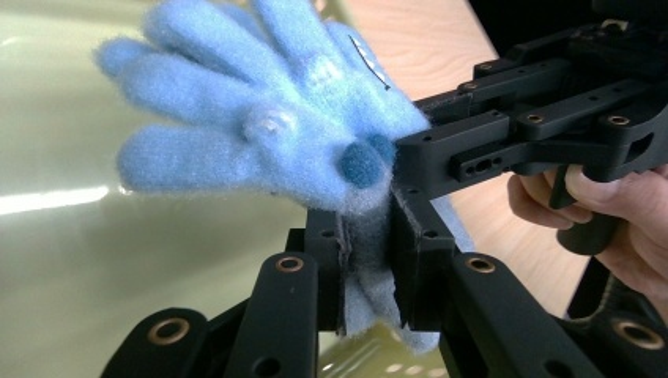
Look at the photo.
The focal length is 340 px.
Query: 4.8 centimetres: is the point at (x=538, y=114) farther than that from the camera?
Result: yep
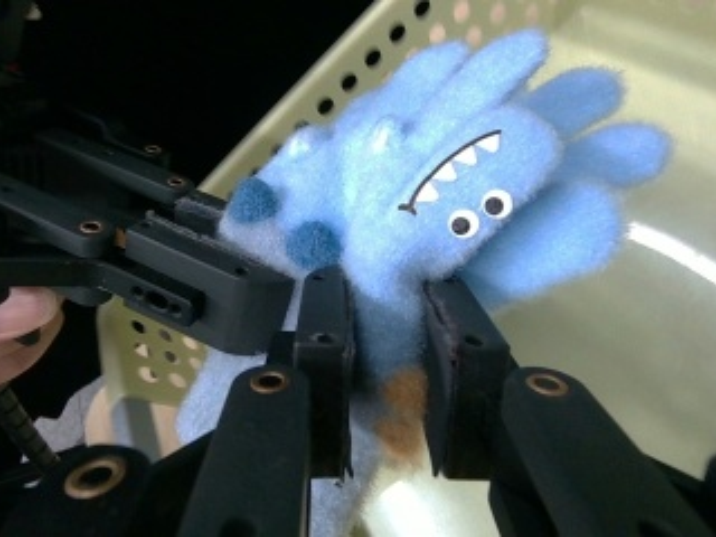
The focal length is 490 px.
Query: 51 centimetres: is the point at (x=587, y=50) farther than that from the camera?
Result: nope
